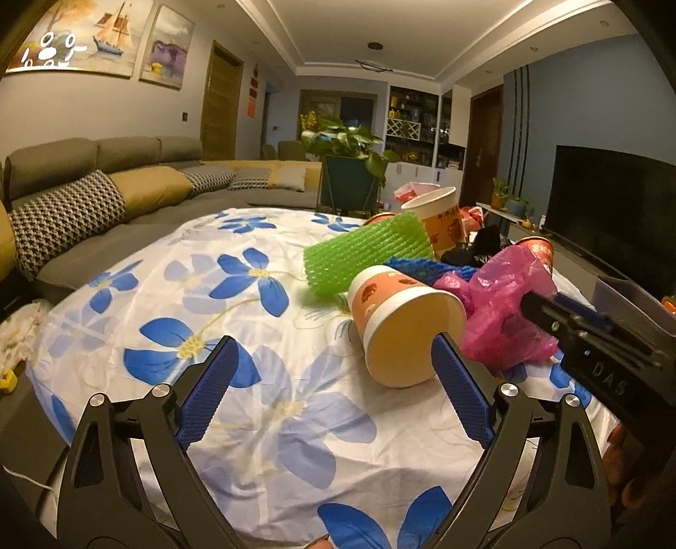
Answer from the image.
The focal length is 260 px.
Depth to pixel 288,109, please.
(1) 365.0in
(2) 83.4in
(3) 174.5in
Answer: 3
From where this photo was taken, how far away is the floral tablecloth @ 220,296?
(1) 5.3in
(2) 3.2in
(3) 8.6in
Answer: 3
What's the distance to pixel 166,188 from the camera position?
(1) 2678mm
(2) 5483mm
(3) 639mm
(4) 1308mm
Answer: 4
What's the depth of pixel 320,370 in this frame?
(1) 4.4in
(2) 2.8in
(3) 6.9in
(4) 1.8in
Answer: 3
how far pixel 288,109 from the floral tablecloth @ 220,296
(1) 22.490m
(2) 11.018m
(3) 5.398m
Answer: 3
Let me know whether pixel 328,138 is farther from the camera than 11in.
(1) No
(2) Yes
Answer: 2
